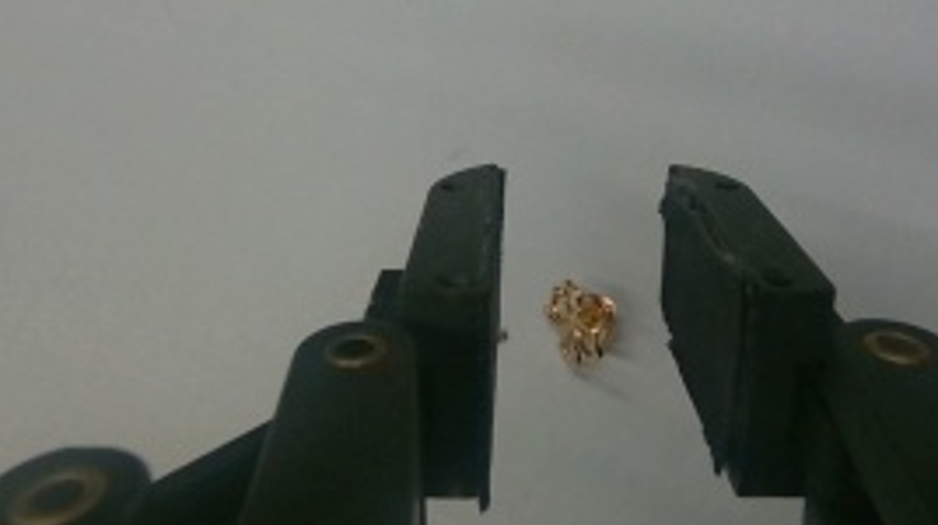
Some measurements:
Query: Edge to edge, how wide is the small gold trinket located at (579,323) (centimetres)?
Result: 1.3 cm.
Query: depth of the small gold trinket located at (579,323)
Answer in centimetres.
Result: 16.2 cm.
